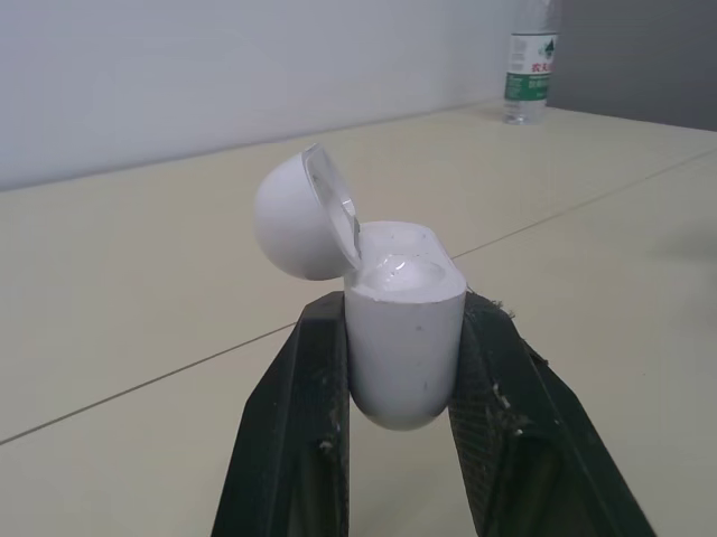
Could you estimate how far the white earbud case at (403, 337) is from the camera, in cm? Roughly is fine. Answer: 7 cm.
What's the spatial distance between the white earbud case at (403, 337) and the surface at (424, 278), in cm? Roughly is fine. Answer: 1 cm.
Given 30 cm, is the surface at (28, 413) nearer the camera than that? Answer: Yes.
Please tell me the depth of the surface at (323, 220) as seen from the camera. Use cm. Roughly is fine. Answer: 7 cm.
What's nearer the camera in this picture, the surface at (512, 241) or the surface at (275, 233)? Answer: The surface at (275, 233).
